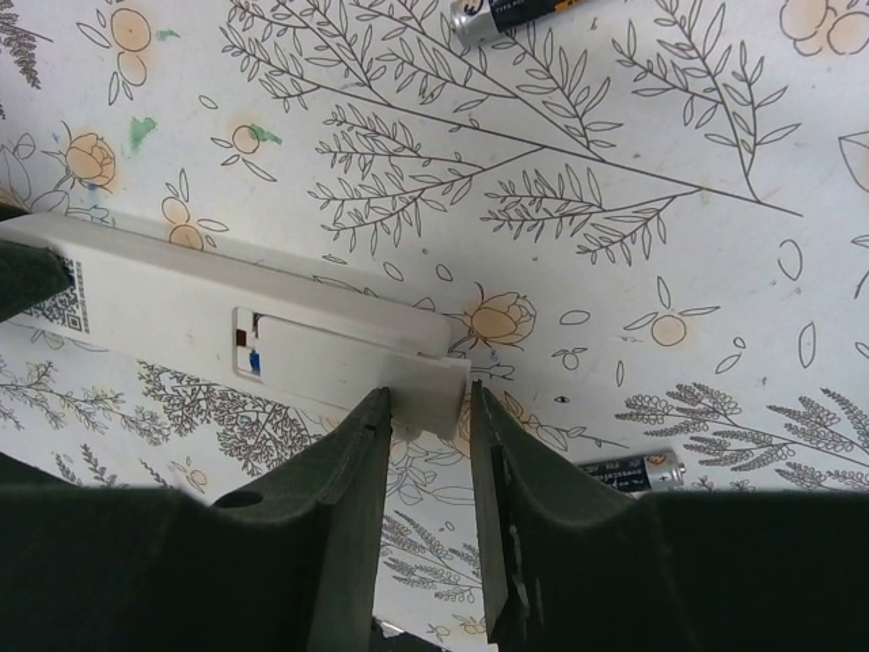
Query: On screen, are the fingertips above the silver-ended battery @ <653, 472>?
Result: yep
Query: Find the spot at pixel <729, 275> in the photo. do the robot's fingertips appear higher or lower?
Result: lower
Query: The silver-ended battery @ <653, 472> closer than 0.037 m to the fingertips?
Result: nope
